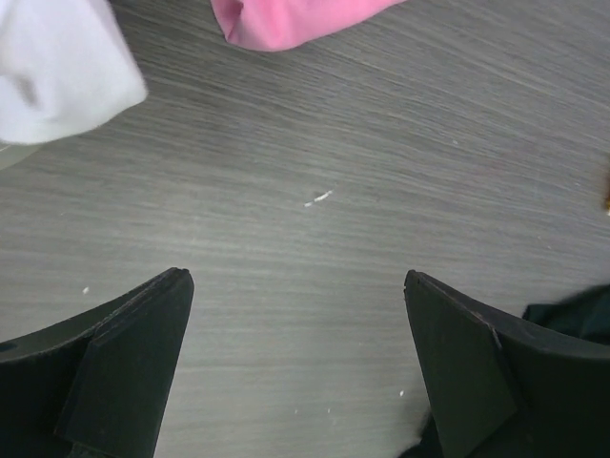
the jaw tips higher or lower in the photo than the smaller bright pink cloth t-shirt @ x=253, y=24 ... lower
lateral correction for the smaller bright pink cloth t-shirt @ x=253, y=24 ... 0.021 m left
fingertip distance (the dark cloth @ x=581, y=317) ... 0.407 m
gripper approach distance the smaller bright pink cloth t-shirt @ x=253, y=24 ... 0.109 m
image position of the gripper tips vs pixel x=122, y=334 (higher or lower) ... higher
